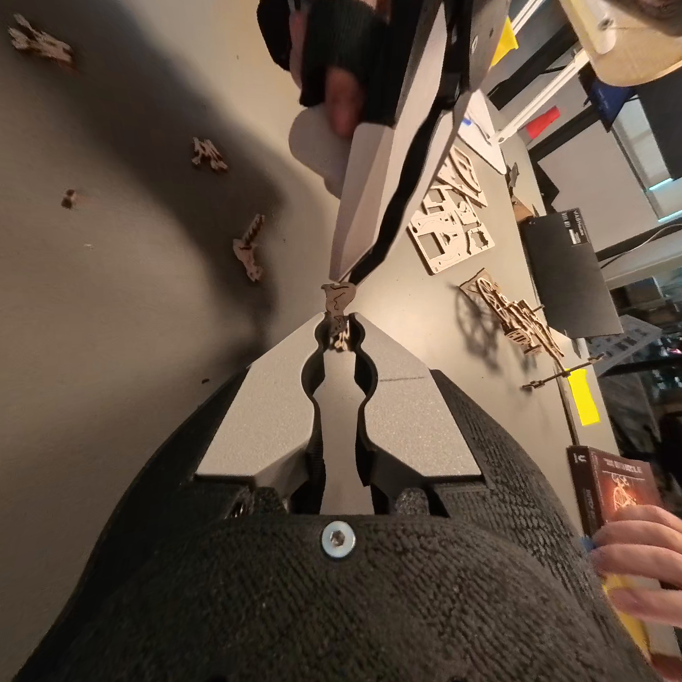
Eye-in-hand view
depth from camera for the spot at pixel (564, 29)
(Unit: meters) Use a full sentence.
The spot at pixel (564, 29) appears at a camera distance of 1.121m.

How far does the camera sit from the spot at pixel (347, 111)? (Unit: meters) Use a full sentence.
The distance between the camera and the spot at pixel (347, 111) comes out to 0.116m.

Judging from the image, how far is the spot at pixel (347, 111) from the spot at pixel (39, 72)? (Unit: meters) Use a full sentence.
The real-world distance between the spot at pixel (347, 111) and the spot at pixel (39, 72) is approximately 0.141m.

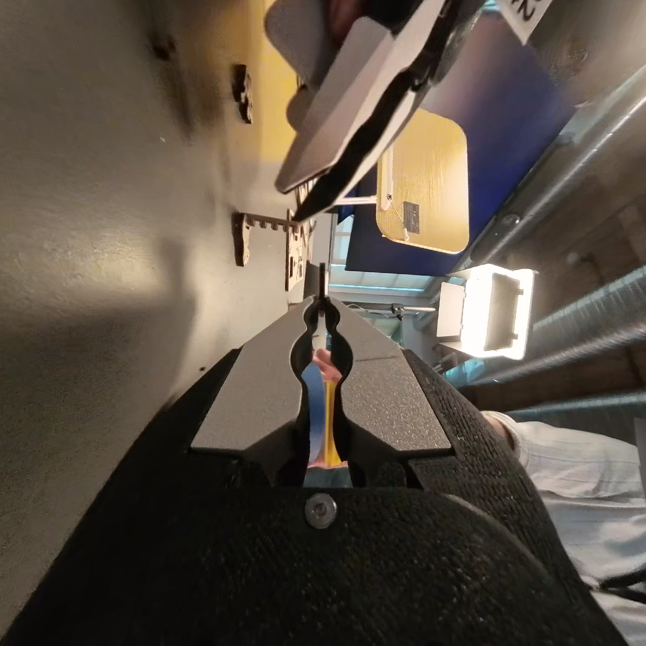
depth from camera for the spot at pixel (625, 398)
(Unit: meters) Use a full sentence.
The spot at pixel (625, 398) appears at a camera distance of 1.887m.

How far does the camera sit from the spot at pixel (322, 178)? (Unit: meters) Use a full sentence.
The distance between the camera and the spot at pixel (322, 178) comes out to 0.146m.

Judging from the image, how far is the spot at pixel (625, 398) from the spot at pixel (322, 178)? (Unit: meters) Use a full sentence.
The real-world distance between the spot at pixel (625, 398) and the spot at pixel (322, 178) is approximately 2.798m.

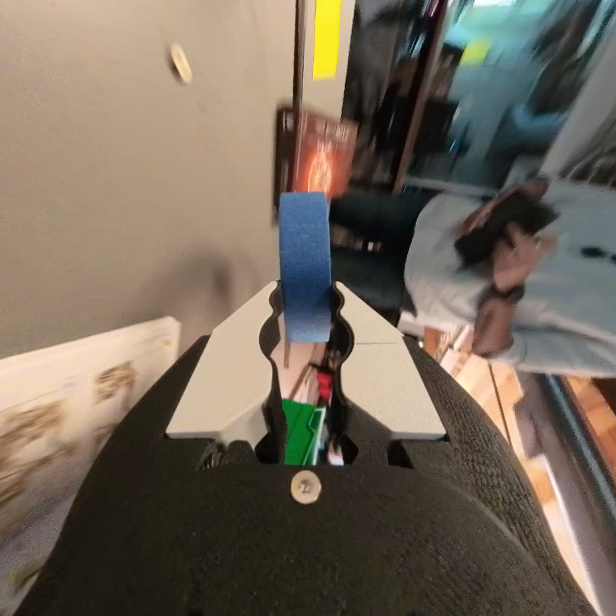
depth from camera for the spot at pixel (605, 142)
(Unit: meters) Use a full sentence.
The spot at pixel (605, 142) appears at a camera distance of 3.091m.

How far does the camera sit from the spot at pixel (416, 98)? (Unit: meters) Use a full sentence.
The distance between the camera and the spot at pixel (416, 98) comes out to 1.701m.

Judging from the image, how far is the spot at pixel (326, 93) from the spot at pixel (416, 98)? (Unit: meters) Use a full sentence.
The real-world distance between the spot at pixel (326, 93) and the spot at pixel (416, 98) is approximately 1.910m.

